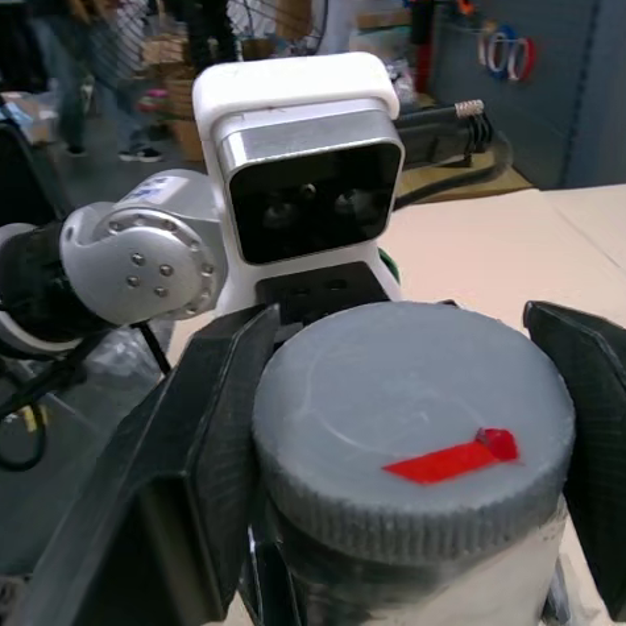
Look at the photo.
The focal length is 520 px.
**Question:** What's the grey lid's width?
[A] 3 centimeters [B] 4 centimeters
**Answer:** B

